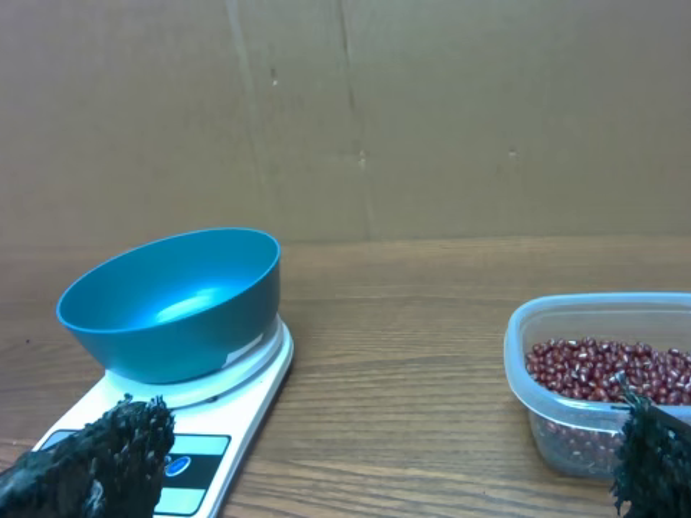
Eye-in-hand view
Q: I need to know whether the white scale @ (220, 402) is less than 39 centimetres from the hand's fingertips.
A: Yes.
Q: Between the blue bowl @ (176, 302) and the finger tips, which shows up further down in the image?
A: The finger tips.
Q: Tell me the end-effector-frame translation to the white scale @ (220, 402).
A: Left 13.4 centimetres; down 16.9 centimetres; forward 19.5 centimetres.
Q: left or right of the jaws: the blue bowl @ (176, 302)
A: Left.
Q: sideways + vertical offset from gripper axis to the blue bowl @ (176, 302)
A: Left 21.3 centimetres; down 14.9 centimetres.
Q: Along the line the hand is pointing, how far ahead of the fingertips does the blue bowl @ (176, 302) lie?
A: 30.6 centimetres.
